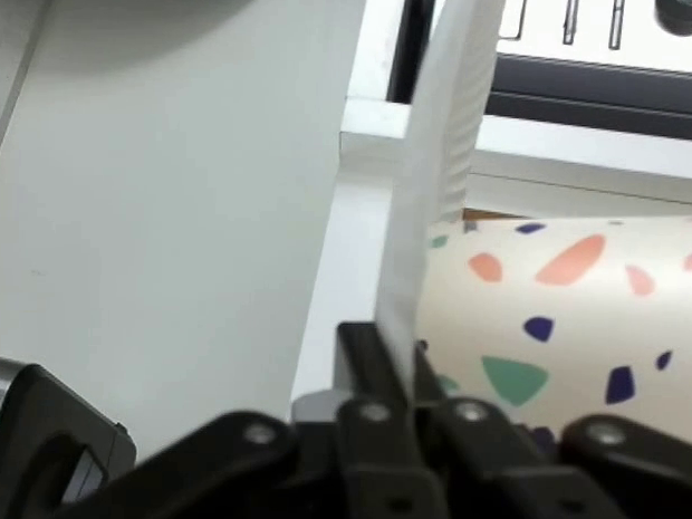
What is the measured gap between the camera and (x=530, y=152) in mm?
390

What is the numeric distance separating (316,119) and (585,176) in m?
0.475

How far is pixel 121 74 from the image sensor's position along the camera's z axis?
0.857 meters

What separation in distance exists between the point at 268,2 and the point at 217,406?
0.439 m

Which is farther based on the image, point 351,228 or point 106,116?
point 106,116

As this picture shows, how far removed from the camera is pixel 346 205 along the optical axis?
408mm

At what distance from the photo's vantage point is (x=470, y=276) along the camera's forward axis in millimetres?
181

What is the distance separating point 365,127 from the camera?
1.299 ft

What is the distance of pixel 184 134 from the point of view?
83.2 cm

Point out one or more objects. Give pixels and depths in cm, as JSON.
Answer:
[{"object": "cup", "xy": [673, 329], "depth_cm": 17.4}, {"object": "plate", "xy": [443, 106], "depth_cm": 16.9}]

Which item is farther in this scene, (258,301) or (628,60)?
(258,301)

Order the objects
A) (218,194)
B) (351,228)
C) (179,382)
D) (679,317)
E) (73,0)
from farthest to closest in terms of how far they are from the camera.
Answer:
(73,0), (218,194), (179,382), (351,228), (679,317)

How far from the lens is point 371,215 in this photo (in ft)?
1.333

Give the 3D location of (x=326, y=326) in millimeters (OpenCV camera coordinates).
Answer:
(-10, 32, 386)

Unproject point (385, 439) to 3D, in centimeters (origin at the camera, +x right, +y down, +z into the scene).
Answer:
(0.6, 2.6, 12.1)

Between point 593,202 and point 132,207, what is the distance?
51.7 centimetres

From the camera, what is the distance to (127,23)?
34.53 inches

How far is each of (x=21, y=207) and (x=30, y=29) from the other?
8.05 inches
